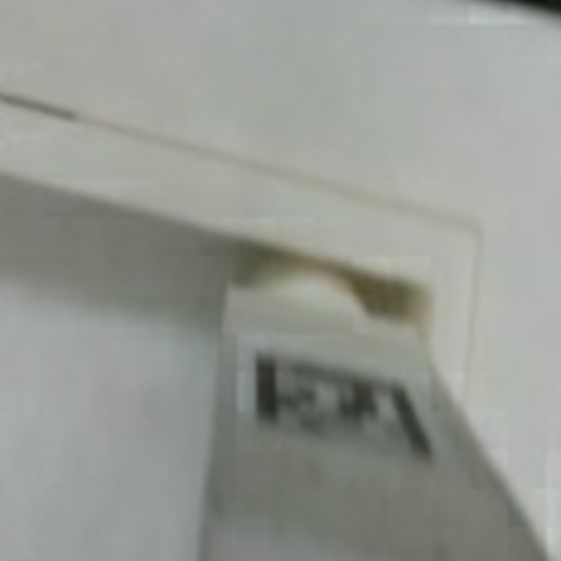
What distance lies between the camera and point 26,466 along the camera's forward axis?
15.5 centimetres

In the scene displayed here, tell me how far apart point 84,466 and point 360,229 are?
6.6 centimetres

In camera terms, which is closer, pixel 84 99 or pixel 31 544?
pixel 84 99

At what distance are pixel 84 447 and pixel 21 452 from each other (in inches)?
0.50

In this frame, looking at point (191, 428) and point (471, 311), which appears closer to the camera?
point (471, 311)

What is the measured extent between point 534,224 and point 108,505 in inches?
3.47

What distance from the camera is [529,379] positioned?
0.413 feet

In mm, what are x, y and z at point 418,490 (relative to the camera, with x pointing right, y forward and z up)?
(14, 76, -12)

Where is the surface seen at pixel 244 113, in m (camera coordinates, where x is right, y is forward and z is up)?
(-0.006, 0.123, 0.015)

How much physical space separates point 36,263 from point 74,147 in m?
0.034

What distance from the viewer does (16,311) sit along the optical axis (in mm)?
153

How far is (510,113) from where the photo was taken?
0.403ft

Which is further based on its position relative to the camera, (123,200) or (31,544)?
(31,544)

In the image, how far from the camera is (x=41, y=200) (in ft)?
0.494

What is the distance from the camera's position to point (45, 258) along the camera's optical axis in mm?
152

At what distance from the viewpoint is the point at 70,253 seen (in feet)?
0.498

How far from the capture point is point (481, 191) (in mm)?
124

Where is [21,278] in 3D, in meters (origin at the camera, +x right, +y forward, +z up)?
(-0.051, 0.152, 0.000)

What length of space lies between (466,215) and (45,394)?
3.35 inches

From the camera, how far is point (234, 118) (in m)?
0.123

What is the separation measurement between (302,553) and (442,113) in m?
0.069
